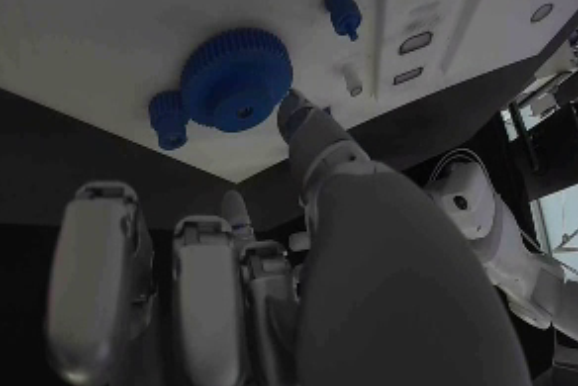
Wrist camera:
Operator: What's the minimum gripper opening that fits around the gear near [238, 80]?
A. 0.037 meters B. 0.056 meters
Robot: B.
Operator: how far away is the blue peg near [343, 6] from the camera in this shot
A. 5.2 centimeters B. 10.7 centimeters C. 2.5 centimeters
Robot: B.
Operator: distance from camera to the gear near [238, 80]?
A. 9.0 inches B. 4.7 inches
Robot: B.
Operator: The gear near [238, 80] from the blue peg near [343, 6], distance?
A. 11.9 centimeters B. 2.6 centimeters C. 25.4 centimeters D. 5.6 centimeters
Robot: D.
